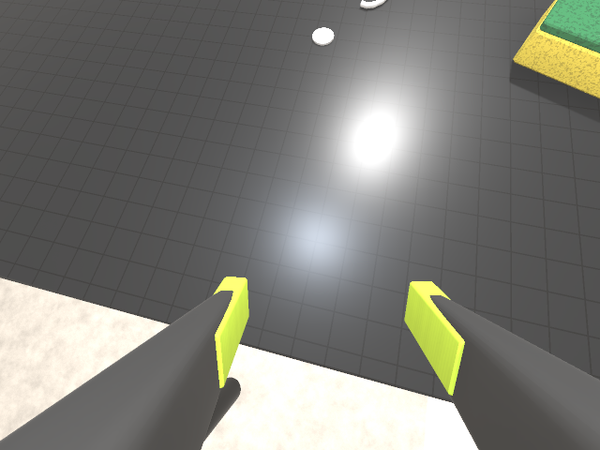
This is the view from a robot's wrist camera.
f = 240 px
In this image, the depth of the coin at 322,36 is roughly 24.7 centimetres.
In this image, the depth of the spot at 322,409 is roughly 95.6 centimetres.
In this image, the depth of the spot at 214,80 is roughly 24.1 centimetres.
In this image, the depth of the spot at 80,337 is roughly 108.7 centimetres.
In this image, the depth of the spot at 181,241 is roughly 19.4 centimetres.
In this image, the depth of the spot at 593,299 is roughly 16.5 centimetres.
